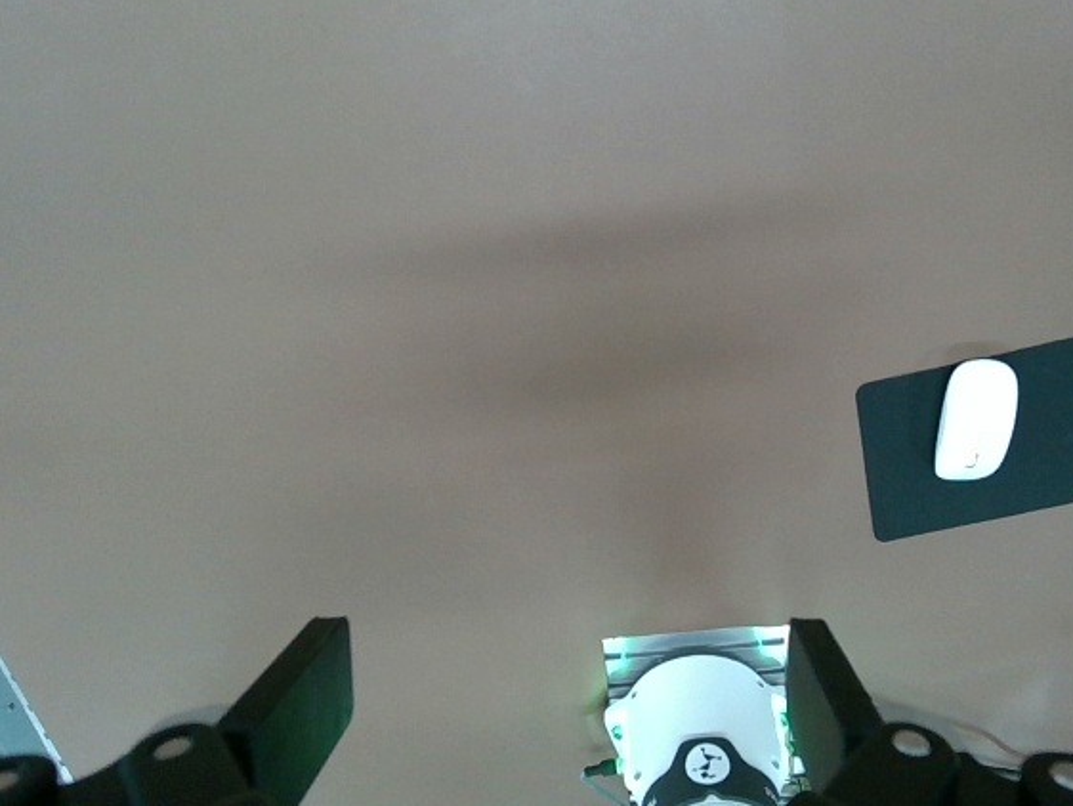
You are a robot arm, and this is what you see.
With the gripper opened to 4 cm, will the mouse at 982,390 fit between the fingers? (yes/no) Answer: No
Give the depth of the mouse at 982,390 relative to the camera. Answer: 590 mm
